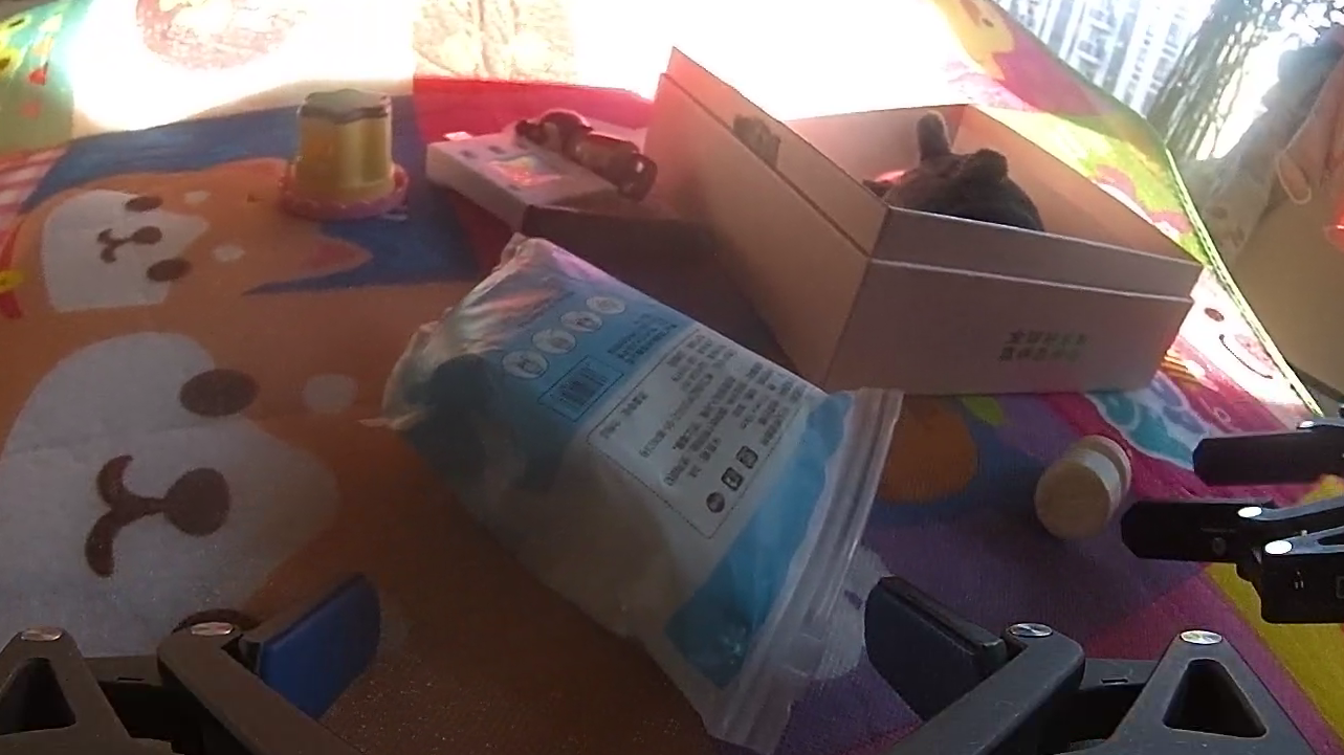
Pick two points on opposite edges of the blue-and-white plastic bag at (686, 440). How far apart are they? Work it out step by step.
True span ≈ 6.9 cm
Edges: (551, 589), (762, 357)
Apparent span = √((762 − 551)² + (589 − 357)²) = 314 px
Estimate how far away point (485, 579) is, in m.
0.172
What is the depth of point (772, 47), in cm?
48.8
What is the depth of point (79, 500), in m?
0.160
